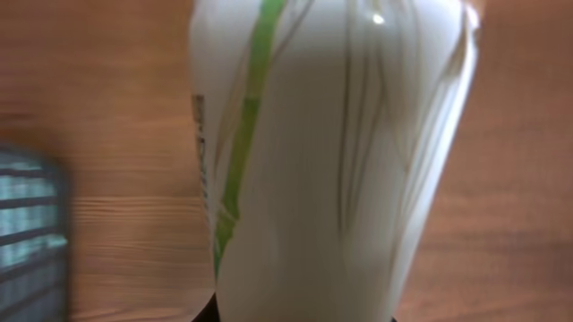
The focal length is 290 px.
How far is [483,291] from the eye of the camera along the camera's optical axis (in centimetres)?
44.2

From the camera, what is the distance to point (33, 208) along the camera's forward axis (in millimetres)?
363

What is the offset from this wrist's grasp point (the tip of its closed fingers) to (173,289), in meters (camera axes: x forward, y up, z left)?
(0.329, -0.153, 0.167)

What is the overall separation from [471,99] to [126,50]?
0.537m

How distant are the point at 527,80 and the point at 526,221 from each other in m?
0.223

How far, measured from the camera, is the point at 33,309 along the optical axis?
352mm

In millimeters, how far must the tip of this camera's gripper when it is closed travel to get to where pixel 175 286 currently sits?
397

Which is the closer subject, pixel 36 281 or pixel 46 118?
pixel 36 281

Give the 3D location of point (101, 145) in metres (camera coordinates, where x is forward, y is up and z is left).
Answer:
(0.428, 0.025, 0.276)

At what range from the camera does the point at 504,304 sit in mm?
442

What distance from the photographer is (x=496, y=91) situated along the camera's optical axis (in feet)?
1.499

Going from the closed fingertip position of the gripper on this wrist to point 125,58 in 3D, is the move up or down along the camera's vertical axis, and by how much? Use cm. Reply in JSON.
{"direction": "up", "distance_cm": 19.0}

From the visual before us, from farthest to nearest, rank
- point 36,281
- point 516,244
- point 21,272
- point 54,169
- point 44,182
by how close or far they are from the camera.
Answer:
point 516,244 > point 54,169 > point 44,182 > point 36,281 > point 21,272

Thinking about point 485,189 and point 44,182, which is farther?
point 485,189

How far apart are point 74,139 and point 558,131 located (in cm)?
74.7

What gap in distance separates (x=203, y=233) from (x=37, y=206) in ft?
0.696

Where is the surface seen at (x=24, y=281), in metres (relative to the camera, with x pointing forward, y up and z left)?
(0.341, -0.141, 0.312)

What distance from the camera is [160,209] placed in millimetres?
428

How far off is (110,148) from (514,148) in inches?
24.42

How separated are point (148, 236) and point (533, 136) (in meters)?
0.614

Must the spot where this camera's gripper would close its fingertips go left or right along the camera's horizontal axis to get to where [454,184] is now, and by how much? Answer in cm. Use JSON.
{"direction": "right", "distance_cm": 25.8}

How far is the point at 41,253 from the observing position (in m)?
0.373

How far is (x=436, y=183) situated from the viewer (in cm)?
44.6

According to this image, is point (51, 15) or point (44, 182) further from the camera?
point (51, 15)

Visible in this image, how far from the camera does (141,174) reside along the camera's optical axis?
429 mm

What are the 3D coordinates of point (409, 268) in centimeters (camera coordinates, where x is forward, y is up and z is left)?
(43.9, -16.2, -18.5)

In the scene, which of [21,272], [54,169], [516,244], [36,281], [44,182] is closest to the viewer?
[21,272]
